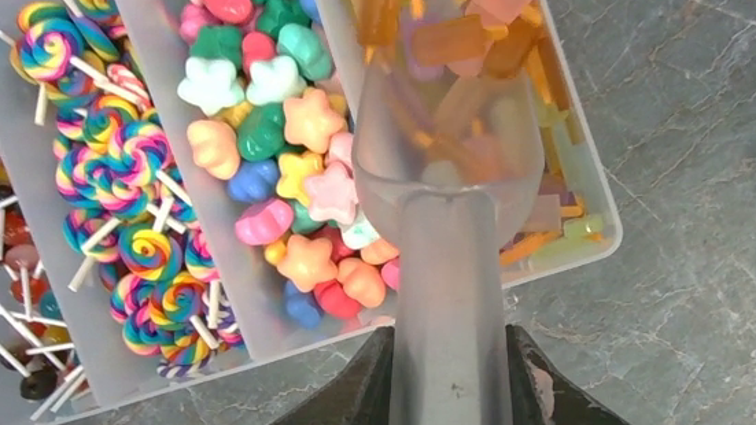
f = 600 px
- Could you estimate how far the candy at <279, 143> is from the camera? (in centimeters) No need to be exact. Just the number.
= 23
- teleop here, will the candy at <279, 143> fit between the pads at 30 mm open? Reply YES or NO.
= YES.
